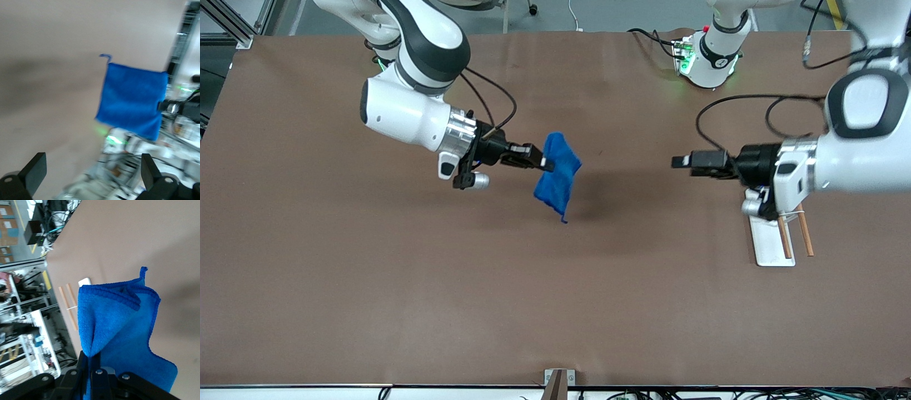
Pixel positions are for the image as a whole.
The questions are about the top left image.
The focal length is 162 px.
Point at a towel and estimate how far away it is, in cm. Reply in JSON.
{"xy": [132, 100], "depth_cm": 40.5}
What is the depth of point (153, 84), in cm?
39.4
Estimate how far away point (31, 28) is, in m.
0.45
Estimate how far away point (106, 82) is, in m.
0.43
